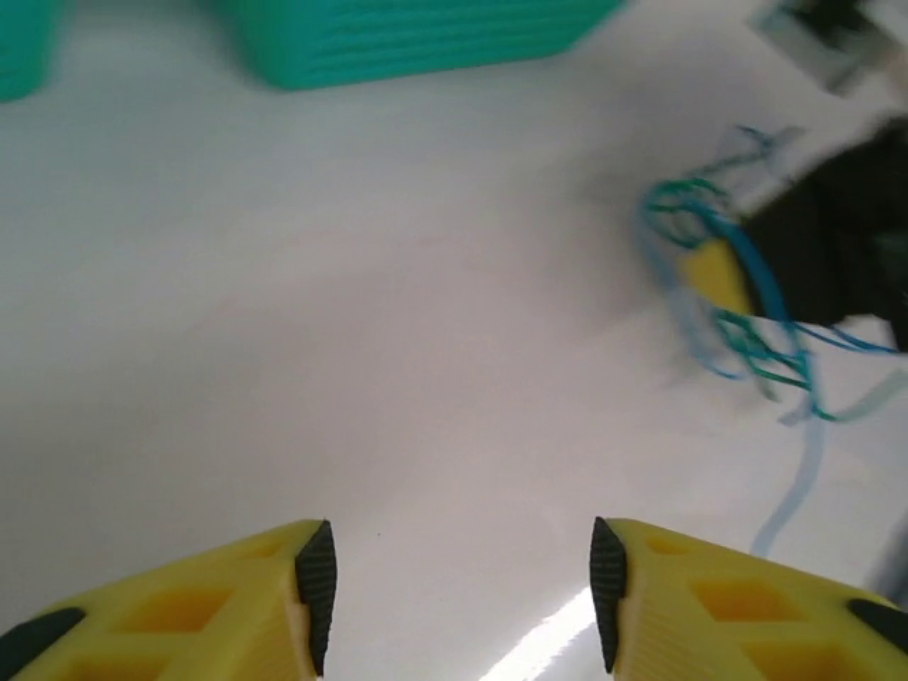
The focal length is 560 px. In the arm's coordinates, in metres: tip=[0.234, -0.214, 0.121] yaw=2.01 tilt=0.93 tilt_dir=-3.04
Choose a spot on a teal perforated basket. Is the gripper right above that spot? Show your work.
Teal perforated basket: at (304, 43)
Going straight down, the gripper lands at: (331, 565)
Gap right in the image ≈ -0.035 m
Gap up in the image ≈ 0.180 m
Image right, in the arm's axes = (cos(yaw), sin(yaw)) = (cos(2.01), sin(2.01)) = (-0.425, 0.905)
Image up, in the arm's axes = (-sin(yaw), cos(yaw)) = (-0.905, -0.425)
Move = gap right × image right + gap up × image up = -0.035 × (-0.425, 0.905) + 0.180 × (-0.905, -0.425) = (-0.148, -0.108) m
Target = tip + move = (0.234, -0.214) + (-0.148, -0.108) = (0.086, -0.322) m
Distance to move = √((-0.148)² + (-0.108)²) = 0.183 m
Lined up (within 0.02 m)? 0.183 ≥ 0.02, so no
